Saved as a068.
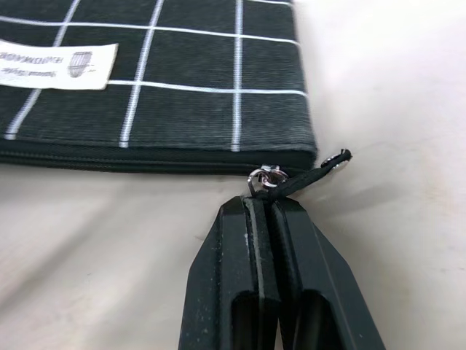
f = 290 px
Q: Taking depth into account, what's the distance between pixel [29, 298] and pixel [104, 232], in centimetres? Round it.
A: 3 cm
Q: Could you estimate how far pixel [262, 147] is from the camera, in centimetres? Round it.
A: 10 cm
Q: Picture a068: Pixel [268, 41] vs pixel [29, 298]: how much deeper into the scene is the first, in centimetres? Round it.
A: 4 cm
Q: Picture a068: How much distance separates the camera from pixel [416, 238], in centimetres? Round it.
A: 10 cm
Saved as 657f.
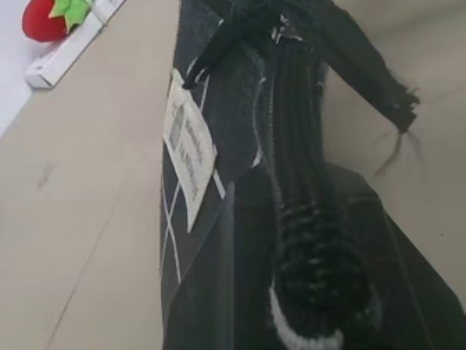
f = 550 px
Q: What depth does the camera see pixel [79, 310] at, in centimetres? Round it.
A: 30 cm
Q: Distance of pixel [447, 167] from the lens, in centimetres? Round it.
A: 17 cm
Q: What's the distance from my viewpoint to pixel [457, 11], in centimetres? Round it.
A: 22 cm
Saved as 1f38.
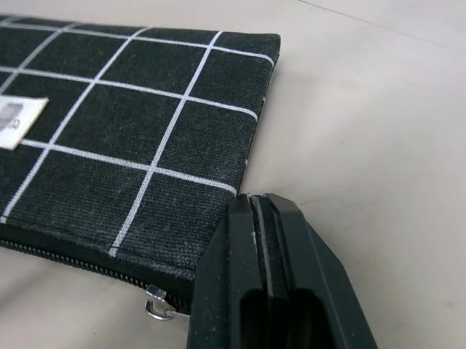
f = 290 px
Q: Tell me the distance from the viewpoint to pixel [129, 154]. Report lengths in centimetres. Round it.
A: 10 cm
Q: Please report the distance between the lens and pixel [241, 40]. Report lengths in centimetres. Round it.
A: 14 cm
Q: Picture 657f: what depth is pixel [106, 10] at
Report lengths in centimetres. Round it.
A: 72 cm
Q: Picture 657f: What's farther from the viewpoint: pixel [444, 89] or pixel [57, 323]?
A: Pixel [57, 323]
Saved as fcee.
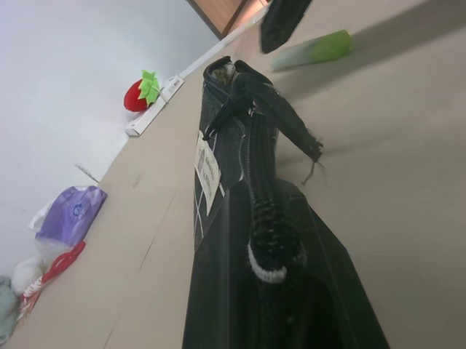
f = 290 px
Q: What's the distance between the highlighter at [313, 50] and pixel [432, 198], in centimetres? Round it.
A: 20 cm
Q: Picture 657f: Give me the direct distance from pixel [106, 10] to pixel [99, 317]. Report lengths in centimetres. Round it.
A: 54 cm
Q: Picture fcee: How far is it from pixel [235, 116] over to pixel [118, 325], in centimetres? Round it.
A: 24 cm
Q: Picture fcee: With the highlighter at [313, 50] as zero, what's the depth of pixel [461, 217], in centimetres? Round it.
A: -16 cm
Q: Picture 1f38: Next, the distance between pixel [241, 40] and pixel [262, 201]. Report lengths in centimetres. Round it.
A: 10 cm
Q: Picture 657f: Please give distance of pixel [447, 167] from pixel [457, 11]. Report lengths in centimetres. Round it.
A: 8 cm
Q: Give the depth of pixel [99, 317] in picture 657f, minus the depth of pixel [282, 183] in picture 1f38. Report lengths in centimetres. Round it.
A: 16 cm
